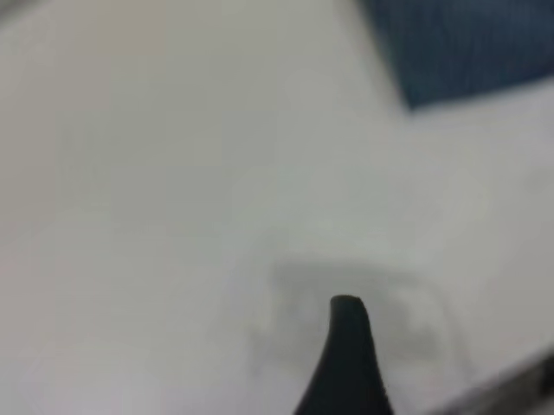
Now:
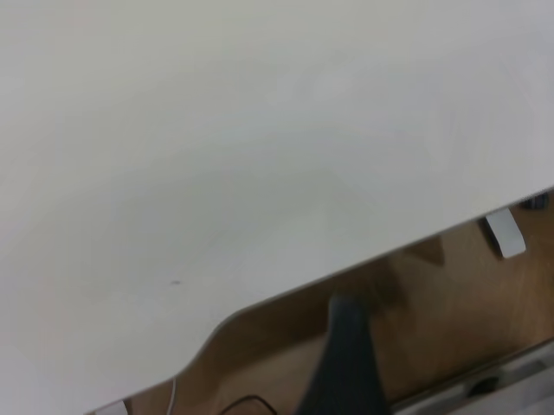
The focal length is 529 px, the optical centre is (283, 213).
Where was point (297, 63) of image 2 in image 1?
[389, 254]
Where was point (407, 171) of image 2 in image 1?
[512, 350]
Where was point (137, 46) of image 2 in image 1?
[245, 266]
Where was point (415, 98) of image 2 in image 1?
[507, 272]
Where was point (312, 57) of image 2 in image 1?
[401, 245]
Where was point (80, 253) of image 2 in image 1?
out of view
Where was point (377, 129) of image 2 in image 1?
[477, 310]
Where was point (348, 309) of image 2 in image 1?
on the gripper
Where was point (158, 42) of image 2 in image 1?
[262, 259]
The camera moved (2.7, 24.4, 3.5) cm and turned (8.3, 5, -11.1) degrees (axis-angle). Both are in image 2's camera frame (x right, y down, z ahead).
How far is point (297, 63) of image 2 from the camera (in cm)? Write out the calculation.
Same point in image 1: (389, 254)
Lens distortion: small
Corrected for the turn = (389, 254) rotated by (-8.3, -5, 11.1) degrees = (326, 347)
Parallax in y = 347 − 63 = 284 px
Pixels from centre = 347 − 213 = 134 px
Depth = (focal length × move down − pixels from centre × move ahead) / parallax = (529 × 24.4 − 134 × 3.5) / 284 = (12907.6 − 469) / 284 = 12438.6 / 284 = 43.8 cm
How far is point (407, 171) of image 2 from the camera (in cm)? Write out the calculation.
Same point in image 1: (512, 350)
Lens distortion: small
Corrected for the turn = (512, 350) rotated by (-8.3, -5, 11.1) degrees = (432, 468)
Parallax in y = 468 − 171 = 297 px
Pixels from centre = 468 − 213 = 255 px
Depth = (focal length × move down − pixels from centre × move ahead) / parallax = (529 × 24.4 − 255 × 3.5) / 297 = (12907.6 − 892.5) / 297 = 12015.1 / 297 = 40.5 cm
